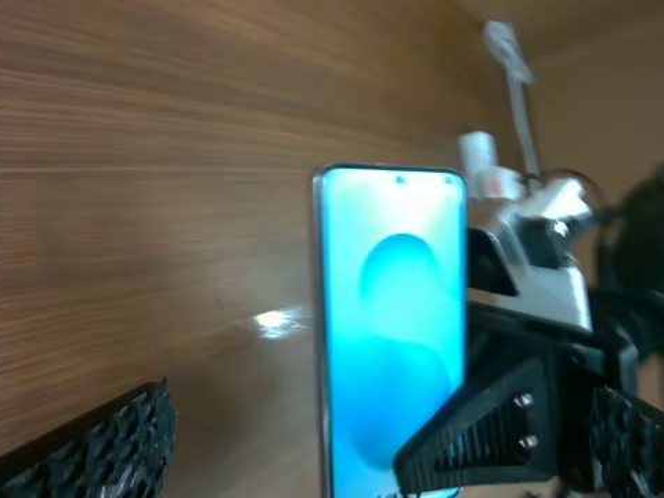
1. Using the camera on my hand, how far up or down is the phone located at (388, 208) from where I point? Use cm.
1.6 cm up.
